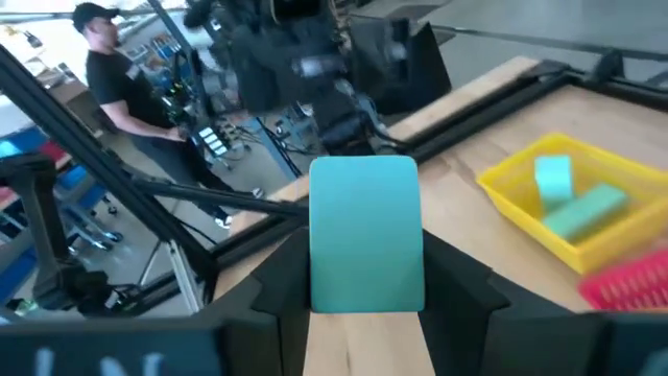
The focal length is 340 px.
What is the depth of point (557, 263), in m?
0.341
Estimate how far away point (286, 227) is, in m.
0.627
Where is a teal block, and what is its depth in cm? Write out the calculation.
Location: (367, 262)
Edges: (364, 157), (368, 311)
Apparent size = √((368 − 364)² + (311 − 157)²) = 154 px
Real size ≈ 4.2 cm
Depth = focal length × real size ÷ apparent size = 340 × 4.2 ÷ 154 = 9.3 cm
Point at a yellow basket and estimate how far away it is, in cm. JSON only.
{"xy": [506, 181], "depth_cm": 41.9}
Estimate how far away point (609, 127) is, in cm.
44.5
